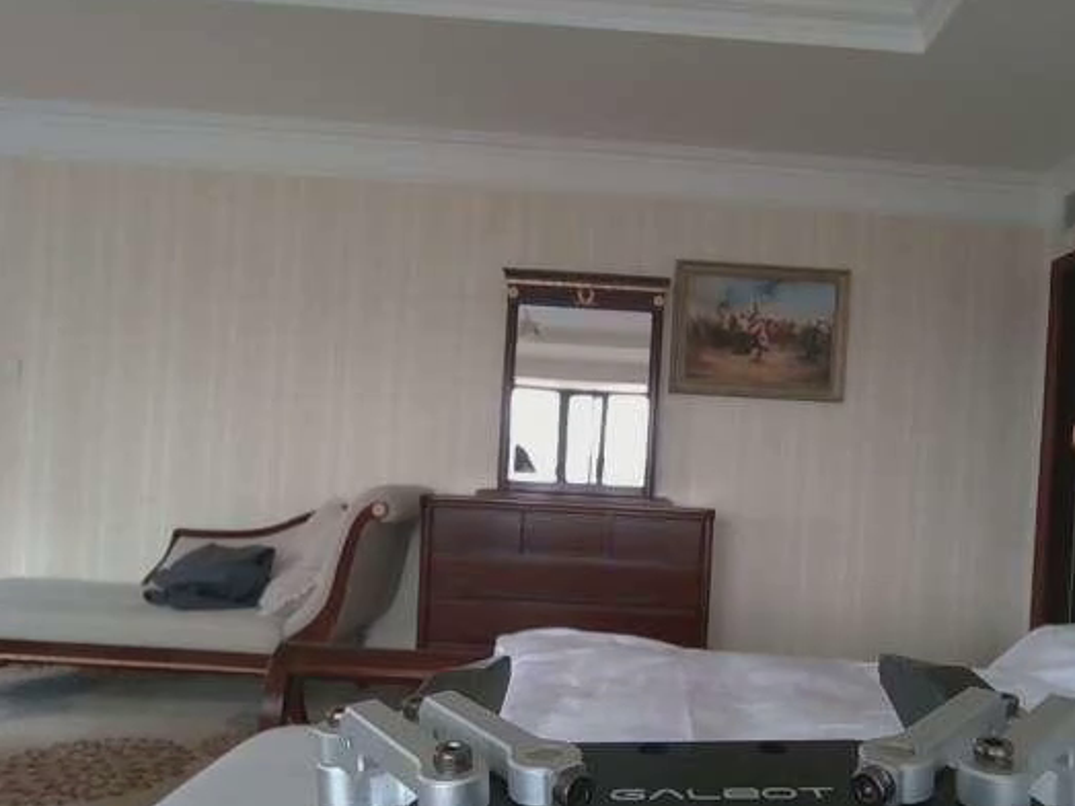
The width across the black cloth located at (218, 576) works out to 0.25 metres.
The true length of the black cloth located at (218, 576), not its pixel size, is 0.42 metres.
